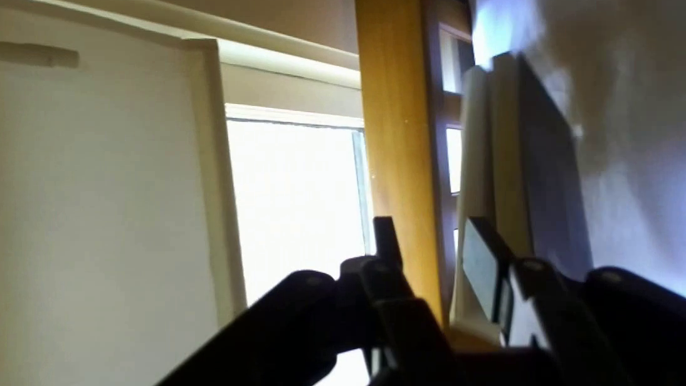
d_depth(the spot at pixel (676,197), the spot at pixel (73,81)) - 2.6 inches
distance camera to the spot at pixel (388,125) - 15.3 inches
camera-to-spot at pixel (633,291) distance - 4.4 inches
